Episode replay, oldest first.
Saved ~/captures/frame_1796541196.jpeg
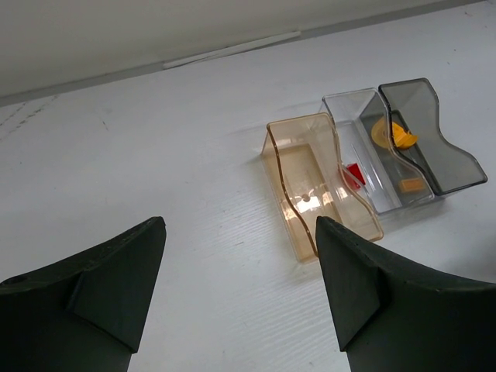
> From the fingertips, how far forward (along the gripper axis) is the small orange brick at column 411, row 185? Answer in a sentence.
Projected onto the approach axis, the distance from the fingertips to the small orange brick at column 411, row 185 comes to 173 millimeters.
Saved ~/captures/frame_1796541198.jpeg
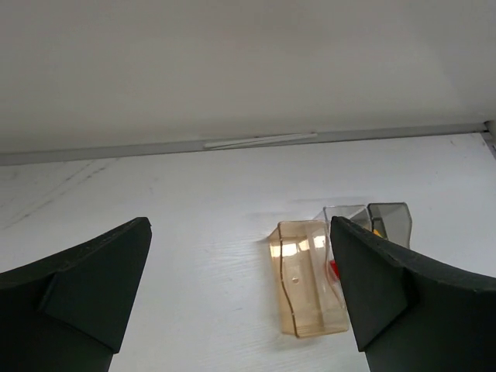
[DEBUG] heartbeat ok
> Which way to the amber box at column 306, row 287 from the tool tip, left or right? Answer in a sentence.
Measured against the claw, the amber box at column 306, row 287 lies right.
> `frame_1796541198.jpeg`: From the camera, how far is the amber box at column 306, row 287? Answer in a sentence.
The amber box at column 306, row 287 sits 489 millimeters from the camera.
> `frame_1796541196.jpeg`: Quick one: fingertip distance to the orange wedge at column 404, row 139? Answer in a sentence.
The separation between the fingertips and the orange wedge at column 404, row 139 measures 362 millimeters.
